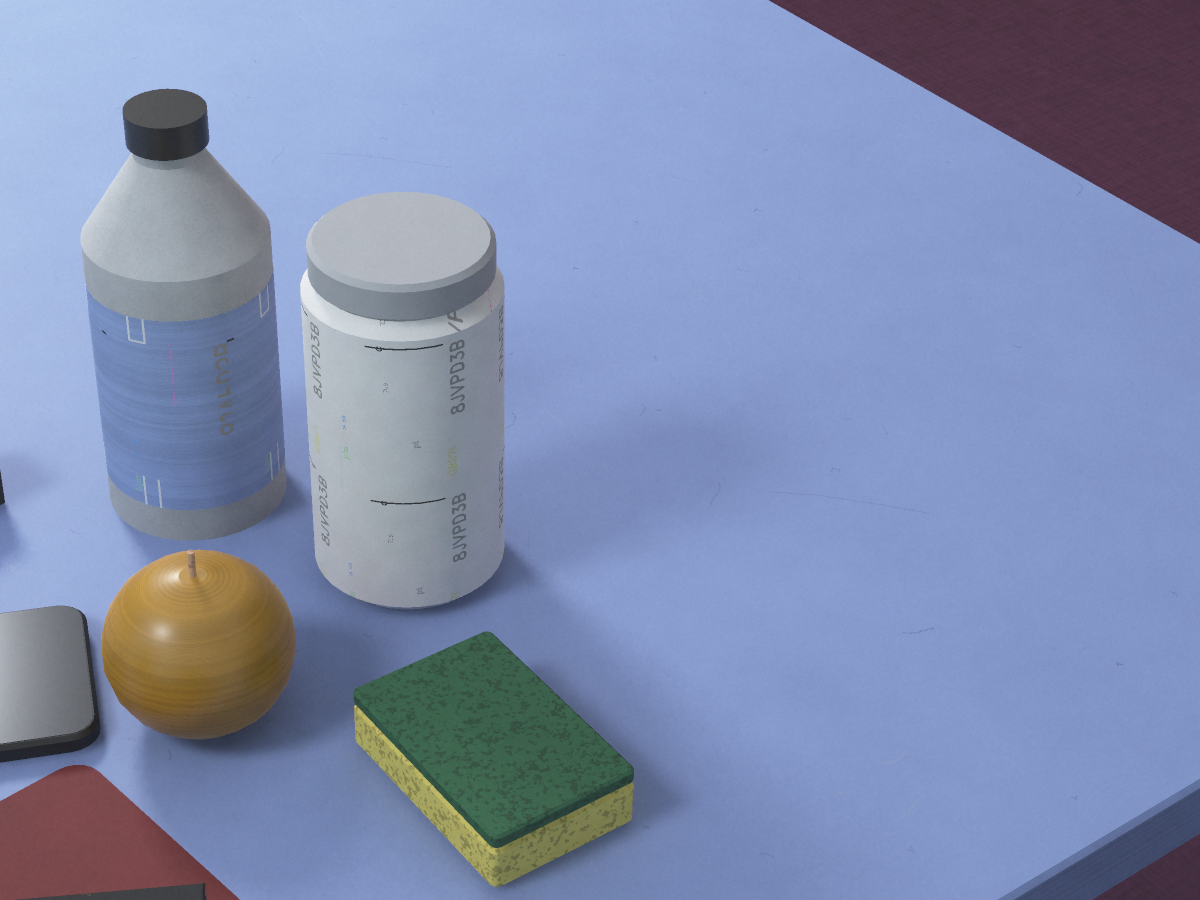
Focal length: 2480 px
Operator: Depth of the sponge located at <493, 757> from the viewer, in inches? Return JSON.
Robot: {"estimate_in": 32.6}
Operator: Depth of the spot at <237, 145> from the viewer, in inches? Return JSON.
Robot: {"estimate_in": 47.7}
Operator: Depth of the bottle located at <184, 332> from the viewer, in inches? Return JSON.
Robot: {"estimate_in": 35.5}
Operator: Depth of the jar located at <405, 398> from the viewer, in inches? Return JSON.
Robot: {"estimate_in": 34.0}
